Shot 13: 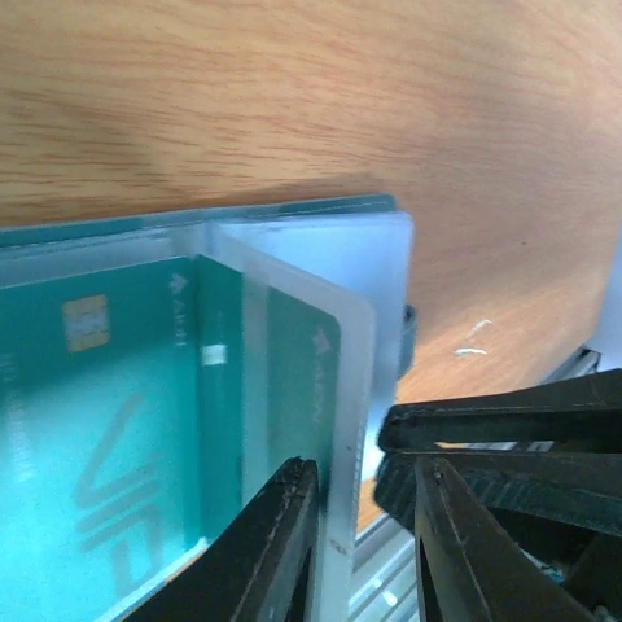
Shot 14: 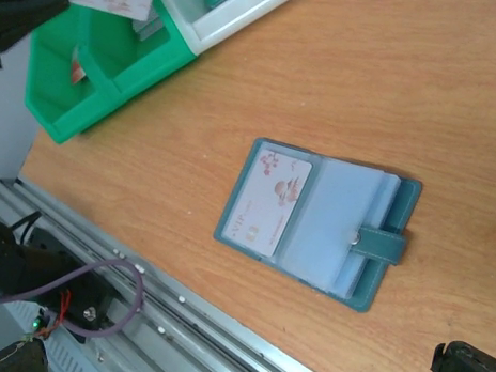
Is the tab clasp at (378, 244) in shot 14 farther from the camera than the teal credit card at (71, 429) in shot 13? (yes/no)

Yes.

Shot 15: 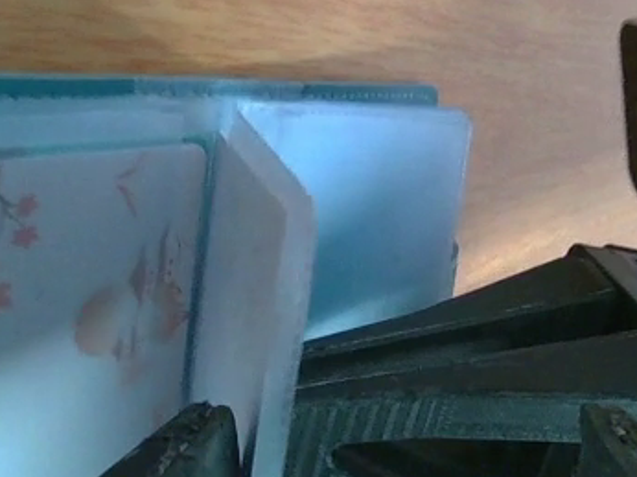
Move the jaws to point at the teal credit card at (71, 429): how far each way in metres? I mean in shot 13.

Left: 0.060 meters; up: 0.006 meters.

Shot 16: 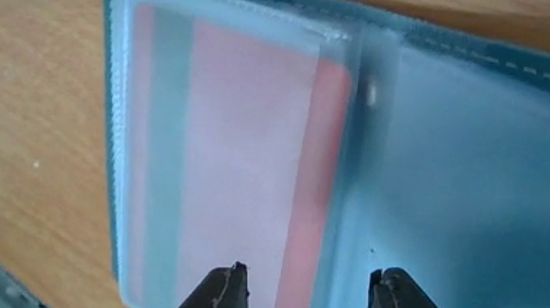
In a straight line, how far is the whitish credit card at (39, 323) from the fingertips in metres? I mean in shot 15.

0.056 meters.

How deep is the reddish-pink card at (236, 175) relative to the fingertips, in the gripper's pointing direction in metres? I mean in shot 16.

0.031 meters.

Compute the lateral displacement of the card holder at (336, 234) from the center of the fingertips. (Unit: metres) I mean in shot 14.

Right: 0.070 meters.

